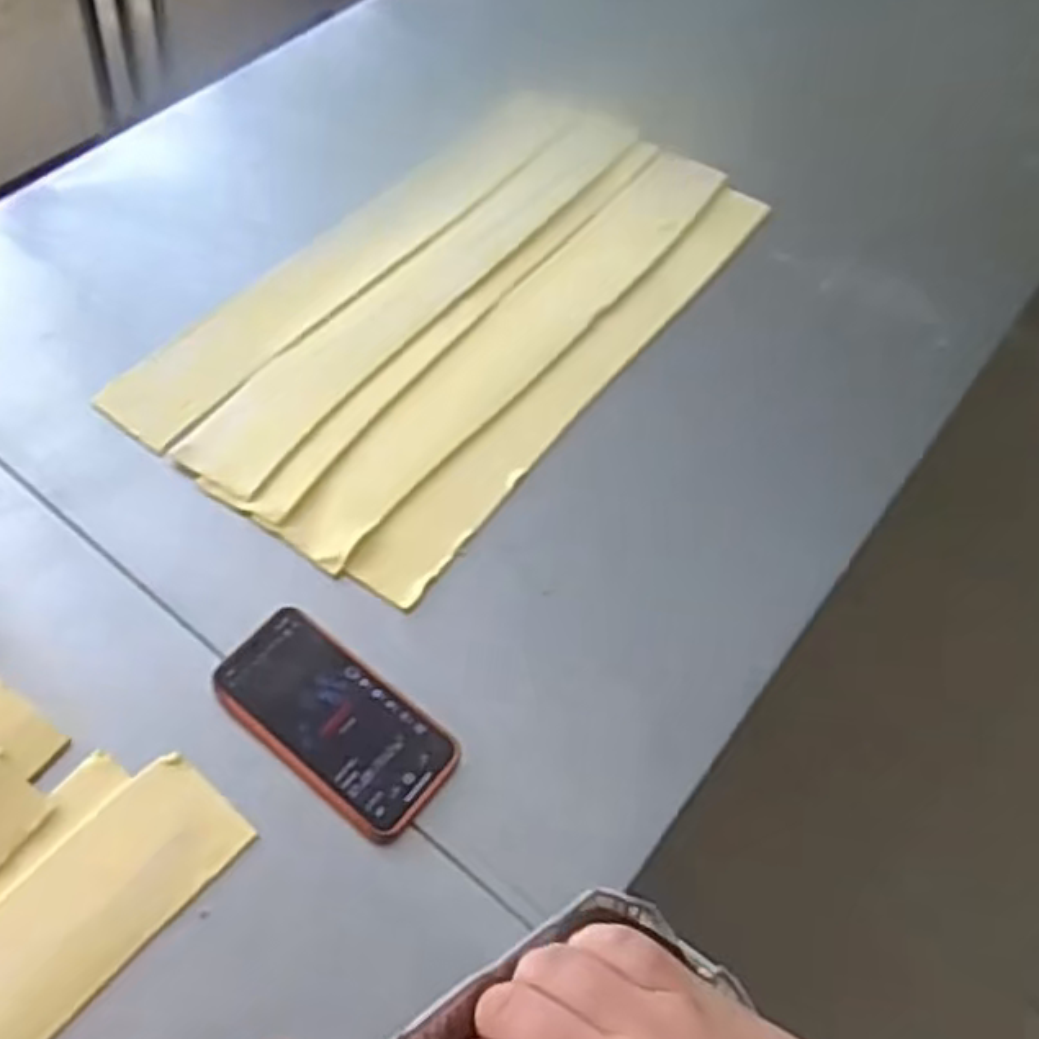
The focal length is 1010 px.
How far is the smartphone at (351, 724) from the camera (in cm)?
67.2
